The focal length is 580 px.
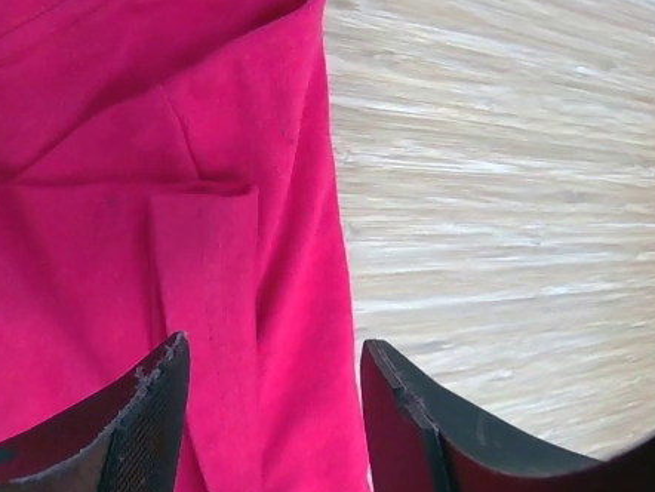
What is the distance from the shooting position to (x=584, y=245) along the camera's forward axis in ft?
1.076

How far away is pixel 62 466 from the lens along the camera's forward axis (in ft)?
0.209

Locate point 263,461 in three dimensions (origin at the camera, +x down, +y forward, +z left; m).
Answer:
(0.087, 0.228, 0.026)

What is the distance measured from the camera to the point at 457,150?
10.36 inches

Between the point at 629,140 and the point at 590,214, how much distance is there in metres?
0.048

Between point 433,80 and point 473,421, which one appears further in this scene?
point 433,80

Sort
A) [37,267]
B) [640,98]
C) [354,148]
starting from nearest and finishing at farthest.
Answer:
[37,267], [354,148], [640,98]

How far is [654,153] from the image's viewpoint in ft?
1.146

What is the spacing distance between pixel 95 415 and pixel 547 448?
67mm

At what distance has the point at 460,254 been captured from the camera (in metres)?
0.276

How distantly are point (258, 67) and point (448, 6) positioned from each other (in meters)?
0.103

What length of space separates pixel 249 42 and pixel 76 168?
6.6 centimetres

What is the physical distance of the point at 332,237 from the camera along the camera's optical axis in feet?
0.738

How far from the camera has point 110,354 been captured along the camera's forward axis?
0.188 metres

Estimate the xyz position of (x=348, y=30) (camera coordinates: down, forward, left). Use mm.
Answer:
(-80, 222, -8)

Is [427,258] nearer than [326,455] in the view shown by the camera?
No

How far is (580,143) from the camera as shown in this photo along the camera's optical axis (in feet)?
1.017

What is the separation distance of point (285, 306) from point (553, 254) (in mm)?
168

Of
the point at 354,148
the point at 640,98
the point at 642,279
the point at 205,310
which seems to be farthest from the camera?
the point at 642,279

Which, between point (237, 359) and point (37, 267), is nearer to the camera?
point (37, 267)

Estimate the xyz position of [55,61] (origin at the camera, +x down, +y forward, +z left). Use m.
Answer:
(-0.054, 0.167, 0.079)

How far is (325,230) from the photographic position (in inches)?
8.77

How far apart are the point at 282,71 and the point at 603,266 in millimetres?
241
